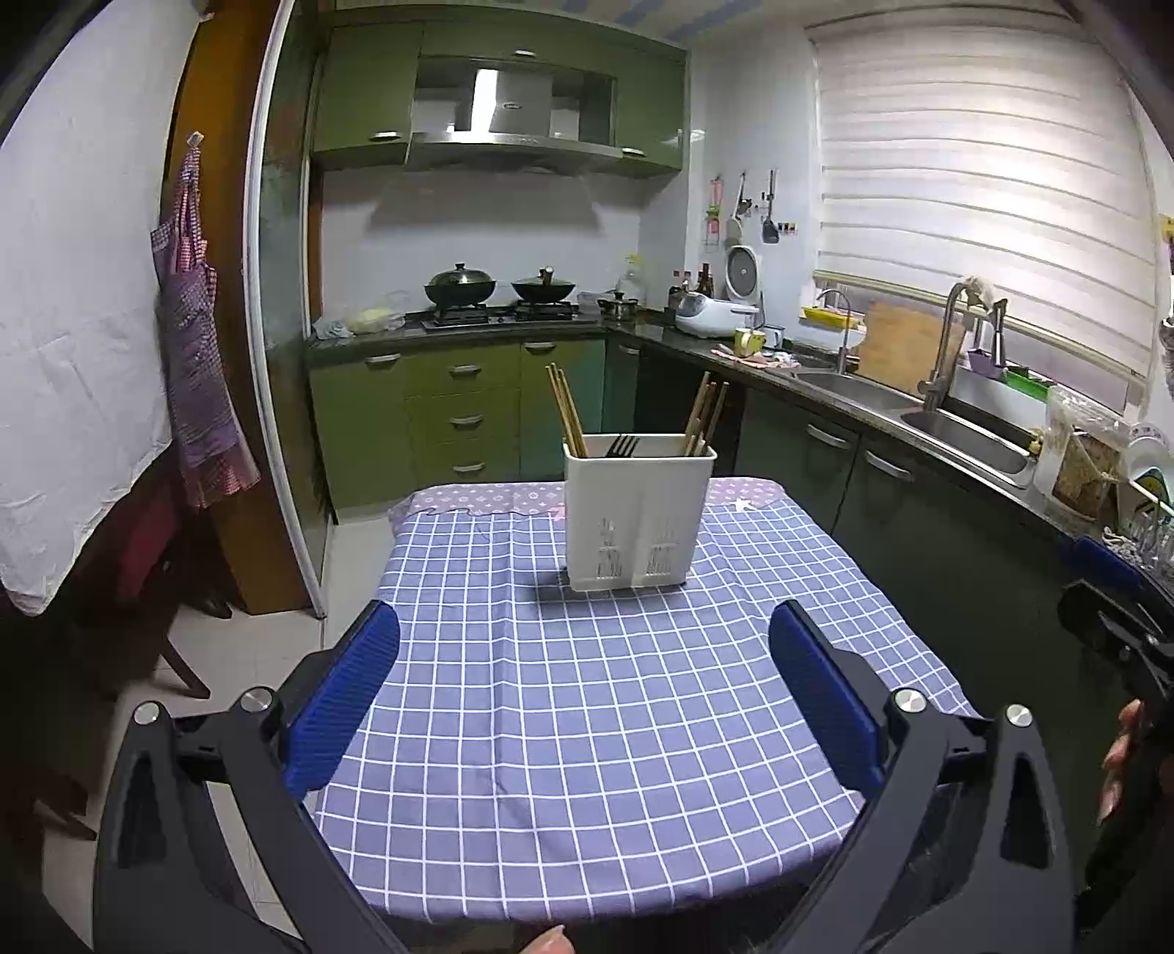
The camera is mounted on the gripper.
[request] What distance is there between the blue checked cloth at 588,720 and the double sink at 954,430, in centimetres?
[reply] about 116.3 centimetres
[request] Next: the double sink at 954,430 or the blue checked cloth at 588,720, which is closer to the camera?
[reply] the blue checked cloth
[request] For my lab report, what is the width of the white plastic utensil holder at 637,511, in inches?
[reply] about 5.4 inches
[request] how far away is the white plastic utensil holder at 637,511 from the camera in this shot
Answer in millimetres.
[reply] about 440 millimetres
